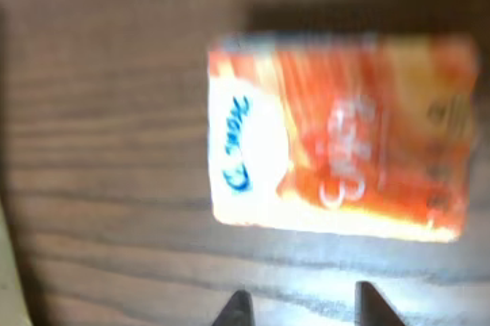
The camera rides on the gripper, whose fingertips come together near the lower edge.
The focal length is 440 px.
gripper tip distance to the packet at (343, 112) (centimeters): 5.3
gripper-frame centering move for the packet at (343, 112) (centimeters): 1.3 to the right, 3.6 up
